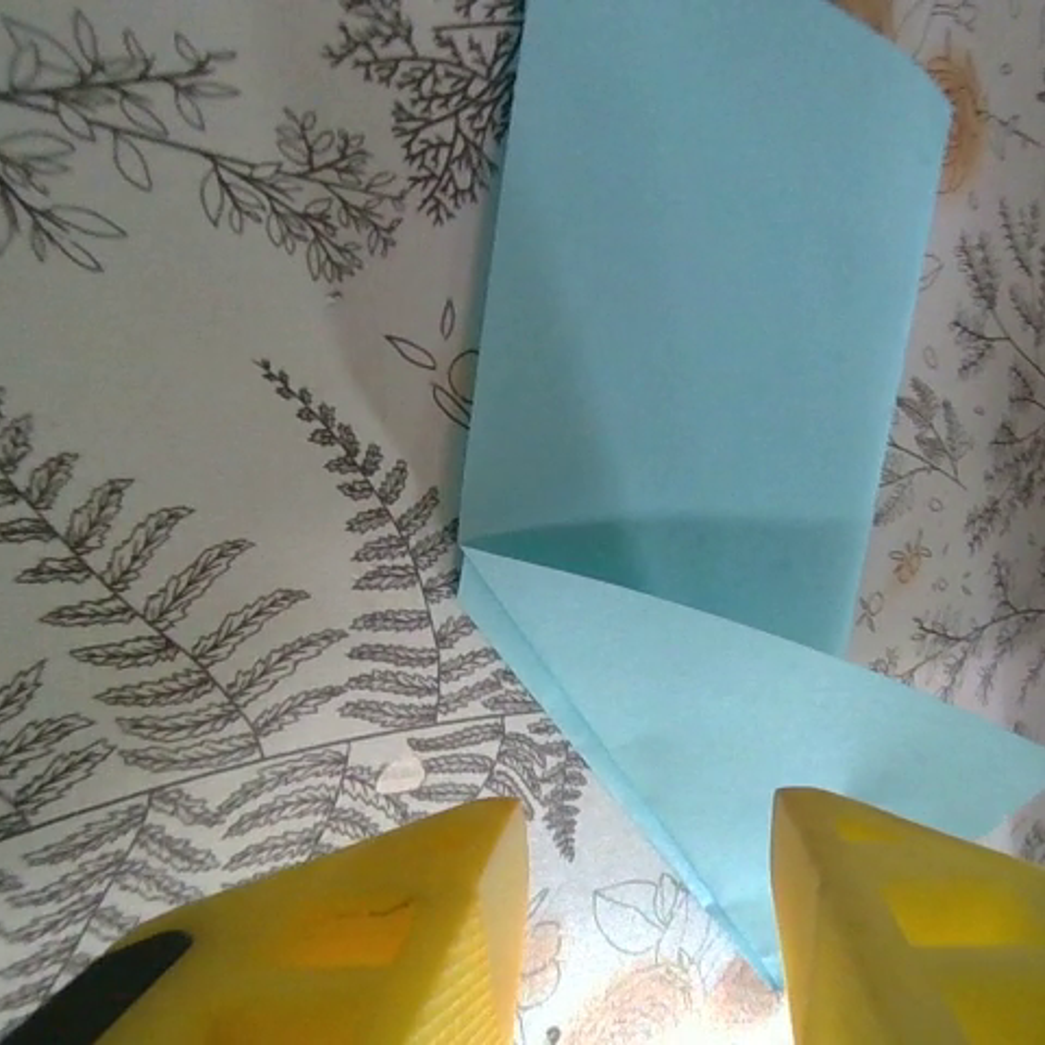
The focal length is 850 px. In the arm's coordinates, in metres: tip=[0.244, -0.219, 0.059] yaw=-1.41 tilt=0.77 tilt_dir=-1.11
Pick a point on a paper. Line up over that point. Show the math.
Paper: at (717, 205)
Where the gripper would land: (445, 707)
Offset right in the picture ≈ 0.052 m
Offset up in the picture ≈ 0.073 m
Picture right, in the arm's axes = (cos(yaw), sin(yaw)) = (cos(-1.41), sin(-1.41)) = (0.160, -0.987)
Picture up, in the arm's axes = (-sin(yaw), cos(yaw)) = (0.987, 0.160)
Move = offset right × picture right + offset up × picture up = 0.052 × (0.160, -0.987) + 0.073 × (0.987, 0.160) = (0.080, -0.040) m
Goal = tip + move = (0.244, -0.219) + (0.080, -0.040) = (0.324, -0.259) m
Length of the move = √(0.080² + (-0.040)²) = 0.089 m
Lined up before the move (within 0.02 m)? 0.089 ≥ 0.02, so no
